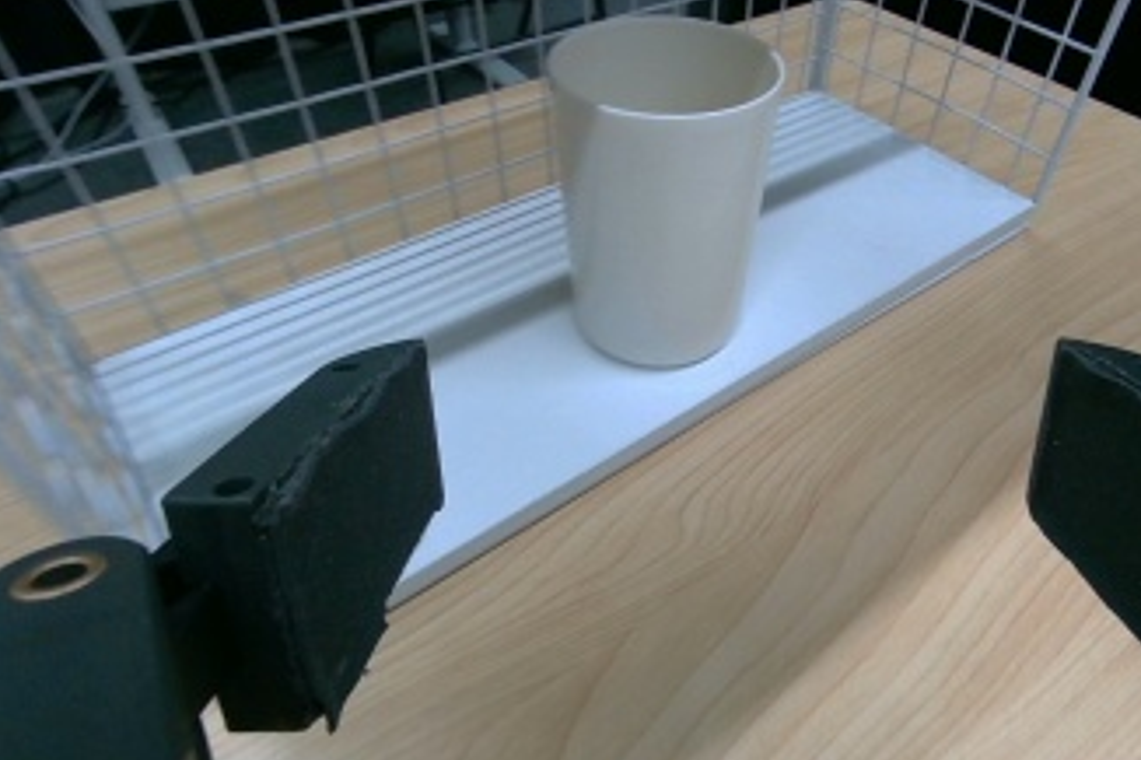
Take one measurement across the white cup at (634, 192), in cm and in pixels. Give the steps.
Real size ≈ 6.3 cm
Edges: (561, 192), (761, 192)
Size in pixels = 761 - 561 = 200 px
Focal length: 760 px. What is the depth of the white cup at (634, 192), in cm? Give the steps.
Depth = focal length * real size / size in pixels = 760 * 6.3 / 200 = 23.9 cm
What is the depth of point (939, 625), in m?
0.238
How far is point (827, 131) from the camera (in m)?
0.422
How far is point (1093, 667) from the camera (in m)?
0.231
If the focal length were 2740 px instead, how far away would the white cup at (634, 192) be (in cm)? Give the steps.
Depth = focal length * real size / size in pixels = 2740 * 6.3 / 200 = 86.3 cm
